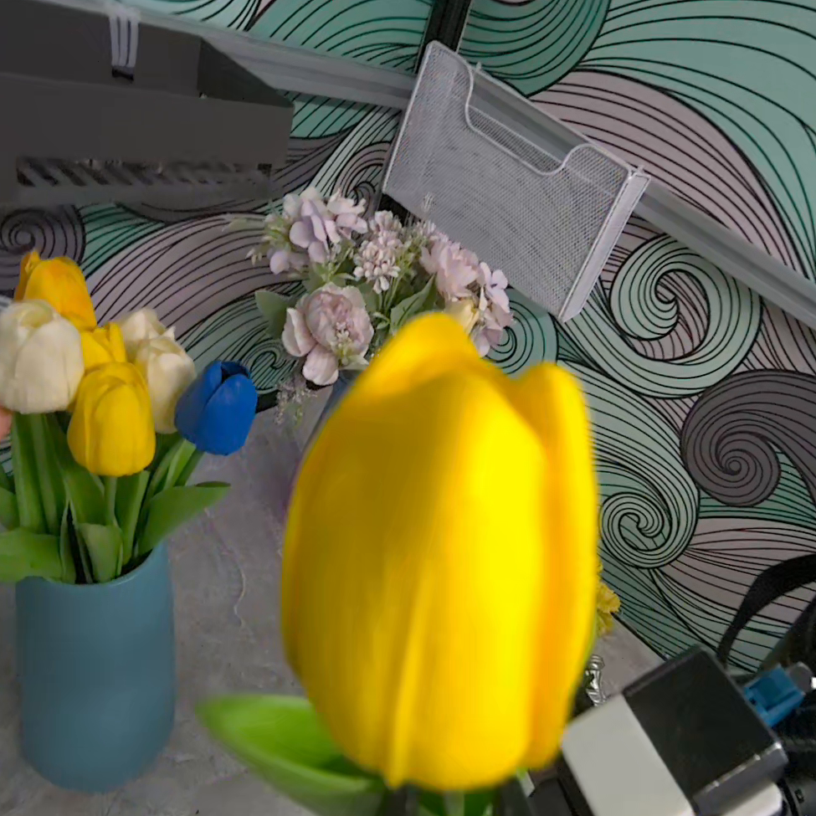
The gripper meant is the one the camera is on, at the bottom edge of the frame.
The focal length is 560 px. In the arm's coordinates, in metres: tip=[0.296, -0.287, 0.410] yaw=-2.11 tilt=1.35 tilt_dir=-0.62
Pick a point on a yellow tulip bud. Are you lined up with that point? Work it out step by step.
Yellow tulip bud: at (64, 272)
Where the gripper would land if lowered vertically: (453, 795)
Error right in the picture ≈ -0.168 m
Error up in the picture ≈ 0.215 m
Picture right, in the arm's axes = (cos(yaw), sin(yaw)) = (cos(-2.11), sin(-2.11)) = (-0.513, -0.858)
Picture up, in the arm's axes = (-sin(yaw), cos(yaw)) = (0.858, -0.513)
Move = error right × picture right + error up × picture up = -0.168 × (-0.513, -0.858) + 0.215 × (0.858, -0.513) = (0.271, 0.034) m
Goal = tip + move = (0.296, -0.287) + (0.271, 0.034) = (0.567, -0.253) m
Length of the move = √(0.271² + 0.034²) = 0.273 m
Lined up (within 0.02 m)? 0.273 ≥ 0.02, so no
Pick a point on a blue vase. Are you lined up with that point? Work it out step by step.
Blue vase: at (97, 669)
Where the gripper would land if lowered vertically: (453, 795)
Error right in the picture ≈ -0.130 m
Error up in the picture ≈ 0.144 m
Picture right, in the arm's axes = (cos(yaw), sin(yaw)) = (cos(-2.11), sin(-2.11)) = (-0.513, -0.858)
Picture up, in the arm's axes = (-sin(yaw), cos(yaw)) = (0.858, -0.513)
Move = error right × picture right + error up × picture up = -0.130 × (-0.513, -0.858) + 0.144 × (0.858, -0.513) = (0.190, 0.038) m
Goal = tip + move = (0.296, -0.287) + (0.190, 0.038) = (0.486, -0.249) m
Length of the move = √(0.190² + 0.038²) = 0.194 m
Lined up (within 0.02 m)? 0.194 ≥ 0.02, so no
